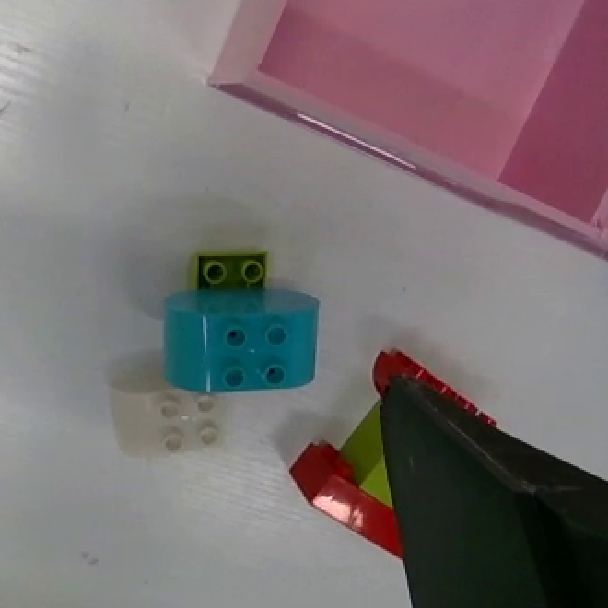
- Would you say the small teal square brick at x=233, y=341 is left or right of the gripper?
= right
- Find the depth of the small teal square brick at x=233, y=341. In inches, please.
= 10.8
